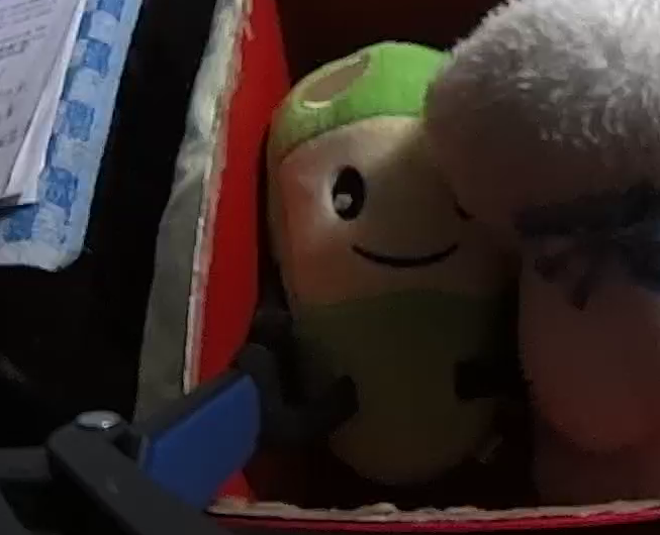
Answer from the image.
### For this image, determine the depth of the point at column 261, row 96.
approximately 22.8 cm

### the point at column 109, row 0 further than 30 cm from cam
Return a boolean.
true

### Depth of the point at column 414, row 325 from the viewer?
approximately 19.8 cm

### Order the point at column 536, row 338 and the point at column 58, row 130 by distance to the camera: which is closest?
the point at column 536, row 338

